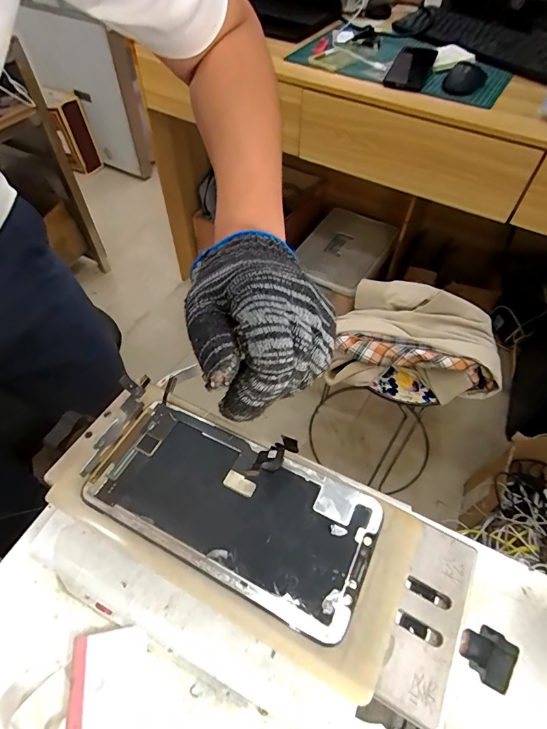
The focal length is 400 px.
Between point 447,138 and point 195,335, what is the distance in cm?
76.4

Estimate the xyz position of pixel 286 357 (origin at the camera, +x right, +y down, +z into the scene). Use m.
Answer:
(0.007, -0.003, 0.207)

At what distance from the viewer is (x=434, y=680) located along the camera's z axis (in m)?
0.16

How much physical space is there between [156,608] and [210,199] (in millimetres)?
1385

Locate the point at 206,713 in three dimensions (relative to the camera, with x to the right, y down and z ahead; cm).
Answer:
(-4.5, 23.3, 26.7)

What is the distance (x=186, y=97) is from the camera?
98.6cm

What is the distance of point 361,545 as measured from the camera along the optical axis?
0.611 feet

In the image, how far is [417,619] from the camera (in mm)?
172

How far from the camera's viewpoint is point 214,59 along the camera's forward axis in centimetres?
31.3

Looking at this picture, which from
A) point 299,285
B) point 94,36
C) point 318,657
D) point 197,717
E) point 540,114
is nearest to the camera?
point 318,657

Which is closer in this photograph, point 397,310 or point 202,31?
point 202,31

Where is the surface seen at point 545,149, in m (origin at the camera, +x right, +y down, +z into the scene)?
(0.461, -0.365, 0.679)

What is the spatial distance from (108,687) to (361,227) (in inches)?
55.78

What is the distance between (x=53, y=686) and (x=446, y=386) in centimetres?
72.3

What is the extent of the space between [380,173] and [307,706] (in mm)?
915

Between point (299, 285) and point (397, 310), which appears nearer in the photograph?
point (299, 285)

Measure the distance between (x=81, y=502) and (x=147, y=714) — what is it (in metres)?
0.18

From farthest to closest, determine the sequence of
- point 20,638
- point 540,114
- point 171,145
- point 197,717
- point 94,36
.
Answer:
point 94,36 → point 171,145 → point 540,114 → point 20,638 → point 197,717

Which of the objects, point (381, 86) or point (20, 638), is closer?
point (20, 638)

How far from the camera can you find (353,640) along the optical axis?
165mm

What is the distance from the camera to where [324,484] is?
20.1 cm

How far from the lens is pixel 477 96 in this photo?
2.674 feet

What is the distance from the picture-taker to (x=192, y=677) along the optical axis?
278 mm
